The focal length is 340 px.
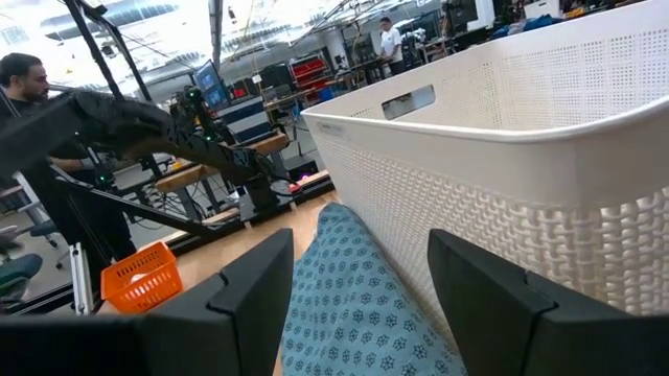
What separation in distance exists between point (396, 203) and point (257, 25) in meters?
5.71

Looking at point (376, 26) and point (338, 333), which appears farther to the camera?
point (376, 26)

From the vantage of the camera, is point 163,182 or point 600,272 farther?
point 163,182

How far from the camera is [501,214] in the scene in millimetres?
121

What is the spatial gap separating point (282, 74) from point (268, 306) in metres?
5.73

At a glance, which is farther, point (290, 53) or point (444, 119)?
point (290, 53)

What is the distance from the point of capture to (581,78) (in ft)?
1.19

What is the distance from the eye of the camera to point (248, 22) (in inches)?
203.03

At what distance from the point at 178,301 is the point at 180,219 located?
71.4cm

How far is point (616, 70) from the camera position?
330 mm

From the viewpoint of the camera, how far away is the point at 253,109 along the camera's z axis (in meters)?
2.07

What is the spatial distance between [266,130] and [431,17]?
4340 millimetres

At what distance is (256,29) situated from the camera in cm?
522.3

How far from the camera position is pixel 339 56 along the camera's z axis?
18.527ft

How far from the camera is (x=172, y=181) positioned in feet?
6.07

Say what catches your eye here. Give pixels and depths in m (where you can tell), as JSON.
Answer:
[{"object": "person", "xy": [26, 84]}, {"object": "pouch", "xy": [355, 304], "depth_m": 0.270}]

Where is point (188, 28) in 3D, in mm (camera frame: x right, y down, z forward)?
(-2065, -2251, 4815)

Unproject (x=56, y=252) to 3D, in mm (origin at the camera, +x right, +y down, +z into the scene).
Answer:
(-3306, 796, 4017)
